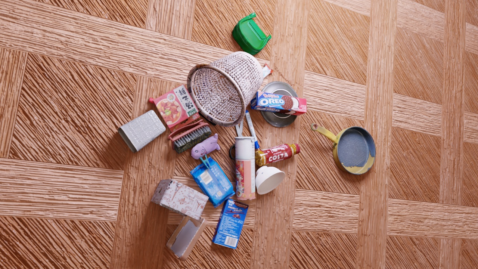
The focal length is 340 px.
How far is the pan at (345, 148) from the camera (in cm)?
136.3
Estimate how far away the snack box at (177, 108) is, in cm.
111.9
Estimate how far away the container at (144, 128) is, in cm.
106.8
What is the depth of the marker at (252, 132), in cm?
125.0
